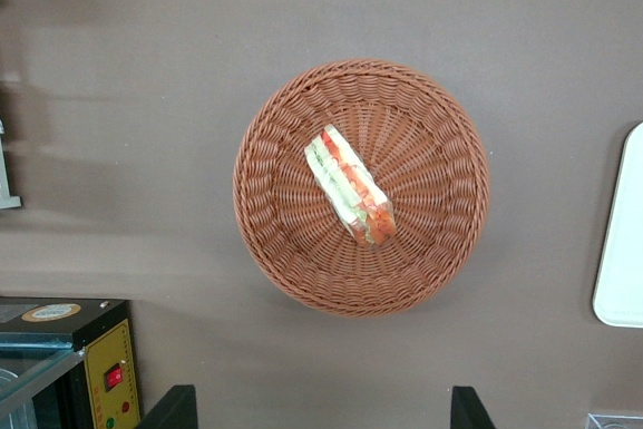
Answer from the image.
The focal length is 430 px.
Along a one-metre shelf, which could you line up more of, end to end: the basket seen at (x=447, y=250) or the sandwich?
=> The sandwich.
If each had a box made to fit it snugly and you swapped their boxes, which would rattle around loosely, the sandwich or the basket seen at (x=447, y=250)?
=> The sandwich.
Which vertical rule-of-thirds line is the basket seen at (x=447, y=250) farther from: right or left?
=> Left.
